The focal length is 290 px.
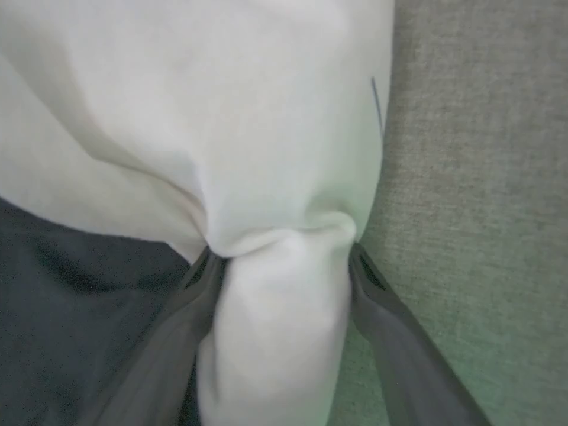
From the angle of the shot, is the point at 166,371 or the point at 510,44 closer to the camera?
the point at 166,371

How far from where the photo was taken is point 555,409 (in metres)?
0.08

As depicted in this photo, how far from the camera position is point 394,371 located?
6.6 centimetres

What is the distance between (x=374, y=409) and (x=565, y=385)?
2.25 inches

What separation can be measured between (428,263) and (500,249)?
20 millimetres

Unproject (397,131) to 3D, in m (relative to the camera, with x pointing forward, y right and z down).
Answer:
(0.092, 0.036, -0.026)

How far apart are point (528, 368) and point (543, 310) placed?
0.02 m

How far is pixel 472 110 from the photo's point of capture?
0.09 metres

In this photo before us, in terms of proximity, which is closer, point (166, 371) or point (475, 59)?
point (166, 371)

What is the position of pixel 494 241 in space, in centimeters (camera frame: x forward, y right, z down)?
(8.5, 6.2, 0.8)

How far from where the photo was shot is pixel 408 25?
0.09 meters

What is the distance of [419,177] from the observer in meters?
0.09

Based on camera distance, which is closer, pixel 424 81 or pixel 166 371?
pixel 166 371

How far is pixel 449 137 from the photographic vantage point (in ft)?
0.29

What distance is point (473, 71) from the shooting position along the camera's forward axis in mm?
86

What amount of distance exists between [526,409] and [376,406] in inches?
1.78

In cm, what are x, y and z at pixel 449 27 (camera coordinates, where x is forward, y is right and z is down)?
(8.8, 5.2, -5.8)

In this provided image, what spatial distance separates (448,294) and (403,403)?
4.0 cm

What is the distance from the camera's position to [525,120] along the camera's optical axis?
82mm

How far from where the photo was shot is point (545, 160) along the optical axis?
8.1 cm
